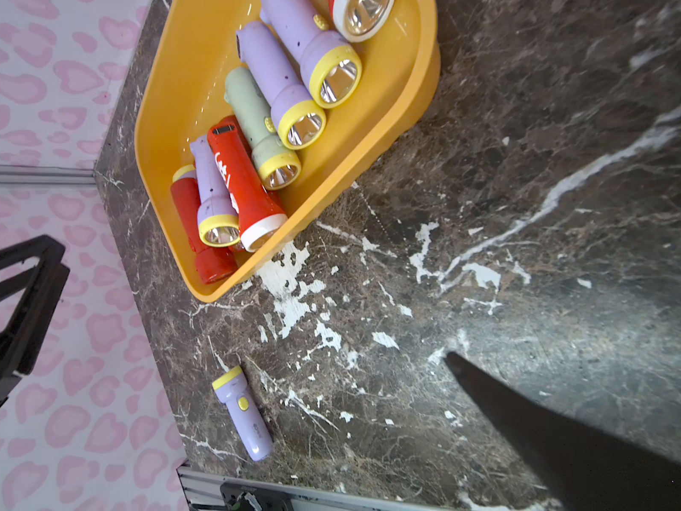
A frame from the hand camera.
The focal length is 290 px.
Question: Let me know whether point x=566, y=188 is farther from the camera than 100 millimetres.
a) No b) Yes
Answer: b

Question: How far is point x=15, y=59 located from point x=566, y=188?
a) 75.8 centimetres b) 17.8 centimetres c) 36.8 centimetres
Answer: a

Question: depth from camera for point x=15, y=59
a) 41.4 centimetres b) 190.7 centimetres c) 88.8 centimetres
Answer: a

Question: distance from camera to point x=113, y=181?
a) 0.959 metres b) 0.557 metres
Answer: b

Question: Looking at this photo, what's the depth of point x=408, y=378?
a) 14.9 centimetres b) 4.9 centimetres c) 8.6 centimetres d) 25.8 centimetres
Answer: d

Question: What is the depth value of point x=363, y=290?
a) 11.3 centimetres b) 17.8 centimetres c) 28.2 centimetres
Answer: c

